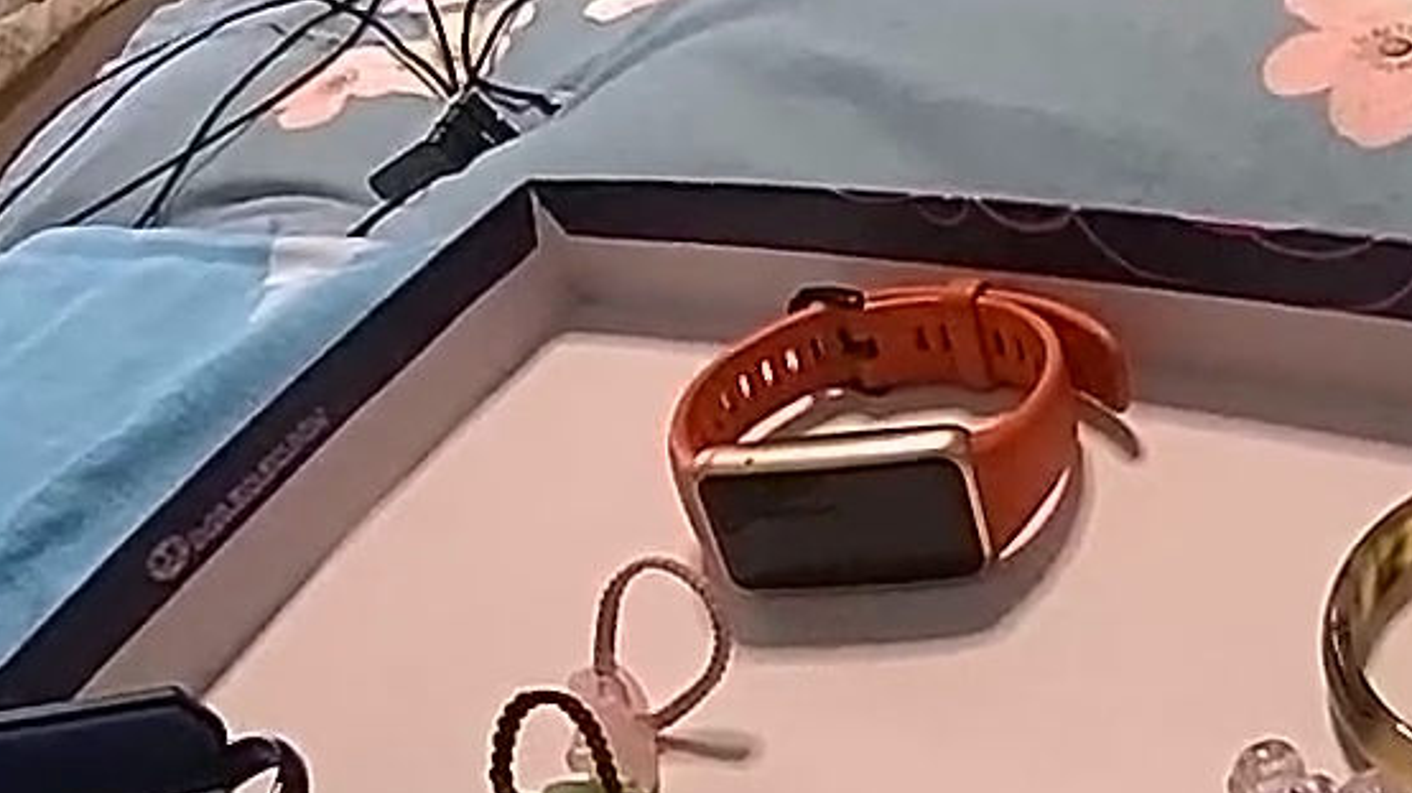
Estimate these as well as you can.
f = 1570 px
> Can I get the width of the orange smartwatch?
2.6 inches
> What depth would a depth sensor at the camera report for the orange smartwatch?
9.0 inches
